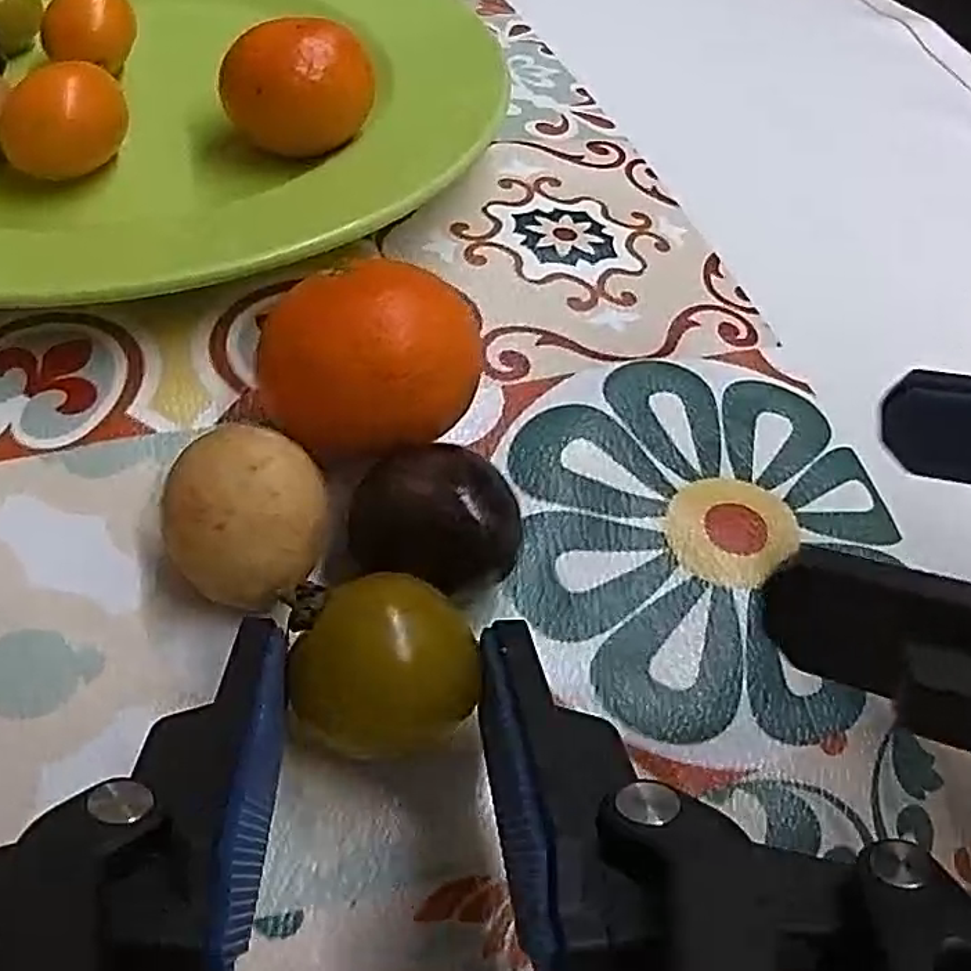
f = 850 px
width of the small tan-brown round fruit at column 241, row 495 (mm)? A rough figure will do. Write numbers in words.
twenty-eight millimetres
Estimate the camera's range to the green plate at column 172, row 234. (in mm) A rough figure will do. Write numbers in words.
one hundred seventy-eight millimetres
